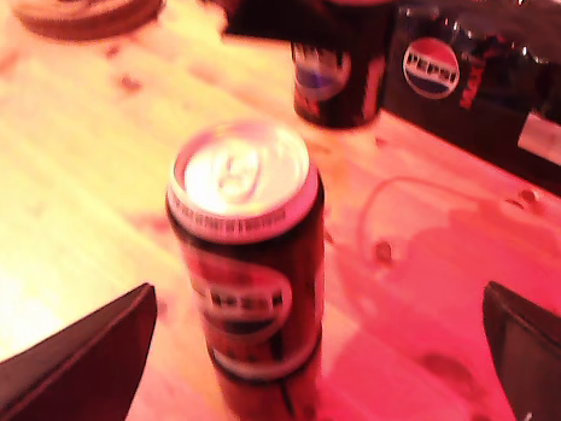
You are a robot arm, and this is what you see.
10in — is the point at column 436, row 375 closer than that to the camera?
No
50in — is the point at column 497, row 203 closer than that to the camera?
Yes
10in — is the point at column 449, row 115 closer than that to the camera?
No
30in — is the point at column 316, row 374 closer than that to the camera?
Yes
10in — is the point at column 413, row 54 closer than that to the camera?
No
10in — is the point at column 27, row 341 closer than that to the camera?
No
